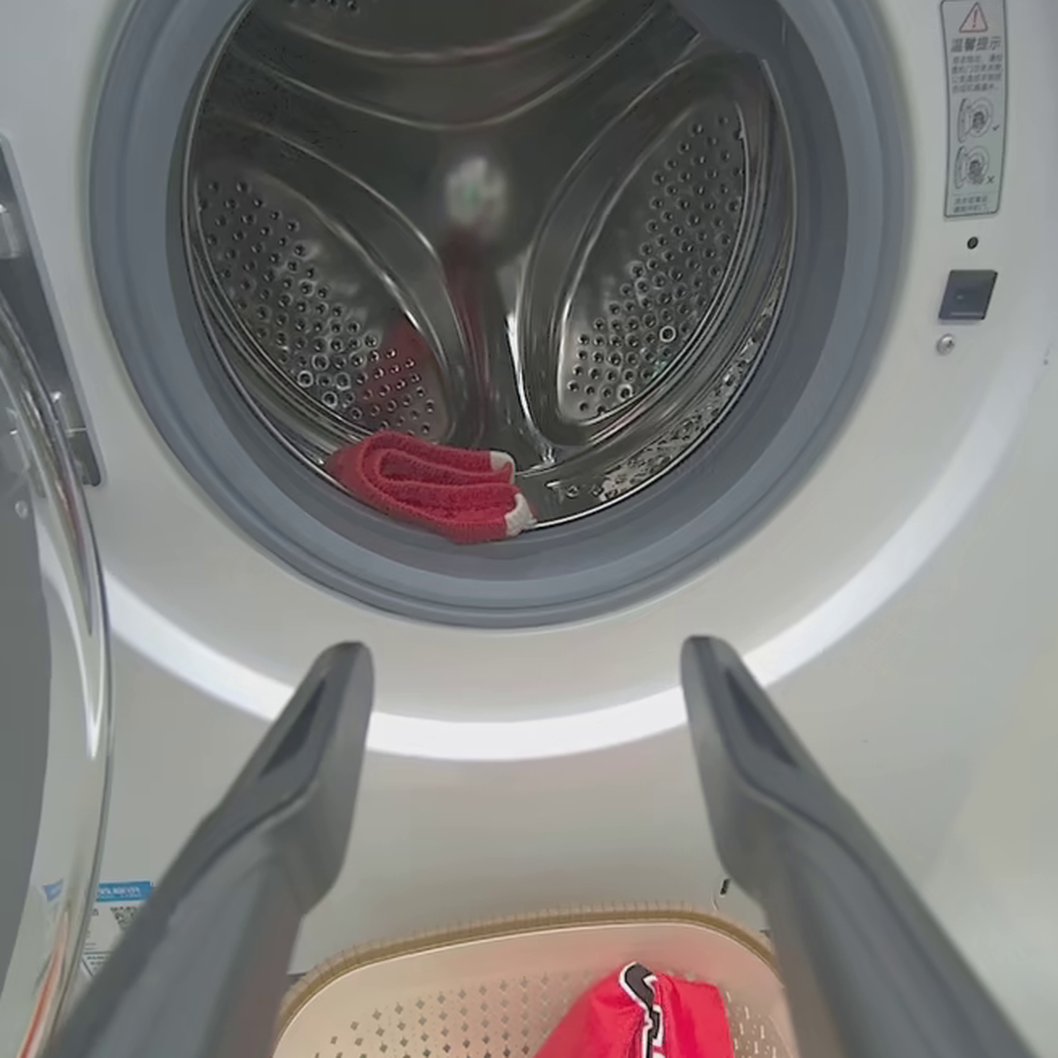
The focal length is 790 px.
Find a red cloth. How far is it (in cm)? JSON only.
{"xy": [430, 485], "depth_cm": 37.0}
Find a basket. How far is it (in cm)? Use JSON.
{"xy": [424, 1013], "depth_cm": 40.5}
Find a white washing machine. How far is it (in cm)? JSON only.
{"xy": [876, 165], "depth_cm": 29.1}
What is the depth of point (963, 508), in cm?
33.6
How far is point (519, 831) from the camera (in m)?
0.419
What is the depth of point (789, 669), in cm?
37.5
